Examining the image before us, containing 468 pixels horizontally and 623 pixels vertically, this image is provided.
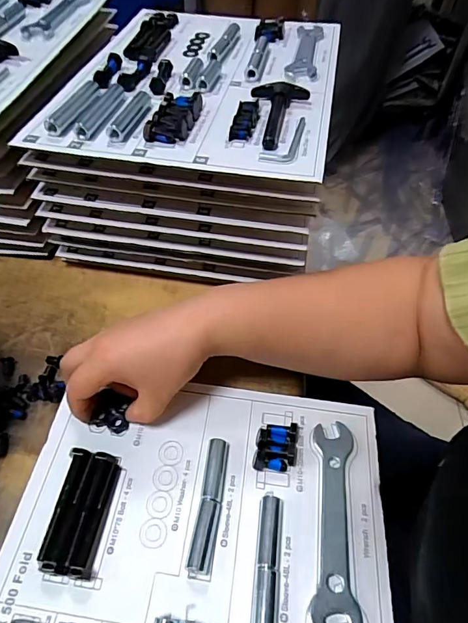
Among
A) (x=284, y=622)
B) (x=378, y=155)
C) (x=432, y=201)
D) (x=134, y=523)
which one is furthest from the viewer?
(x=378, y=155)

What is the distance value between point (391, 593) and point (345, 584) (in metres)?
0.036

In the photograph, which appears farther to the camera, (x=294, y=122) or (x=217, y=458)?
(x=294, y=122)

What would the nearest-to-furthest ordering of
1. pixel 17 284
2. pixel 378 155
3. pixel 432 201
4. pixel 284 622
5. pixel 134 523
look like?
pixel 284 622, pixel 134 523, pixel 17 284, pixel 432 201, pixel 378 155

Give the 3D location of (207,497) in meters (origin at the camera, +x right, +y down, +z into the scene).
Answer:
(-0.020, 0.141, 0.326)

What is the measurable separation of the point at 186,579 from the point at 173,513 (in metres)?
0.045

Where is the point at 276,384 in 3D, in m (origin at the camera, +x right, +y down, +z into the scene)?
(0.040, 0.069, 0.410)

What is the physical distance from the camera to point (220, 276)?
0.473 meters

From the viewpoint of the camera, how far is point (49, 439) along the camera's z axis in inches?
14.26

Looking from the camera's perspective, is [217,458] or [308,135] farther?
[308,135]

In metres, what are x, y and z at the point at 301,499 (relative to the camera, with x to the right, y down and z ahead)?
(0.053, 0.148, 0.341)

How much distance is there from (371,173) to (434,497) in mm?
1914

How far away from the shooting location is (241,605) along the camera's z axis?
0.296m

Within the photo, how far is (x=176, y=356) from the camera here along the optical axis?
331 mm

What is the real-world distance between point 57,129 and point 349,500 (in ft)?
1.329

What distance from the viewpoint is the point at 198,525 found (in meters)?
0.312

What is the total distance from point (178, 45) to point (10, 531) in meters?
0.554

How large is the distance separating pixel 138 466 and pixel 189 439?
4.8 centimetres

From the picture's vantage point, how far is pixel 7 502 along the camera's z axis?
33.4cm

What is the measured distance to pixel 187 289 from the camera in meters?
0.476

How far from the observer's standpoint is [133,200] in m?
0.423

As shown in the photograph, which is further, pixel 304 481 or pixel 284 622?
pixel 304 481

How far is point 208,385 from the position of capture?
0.400 m
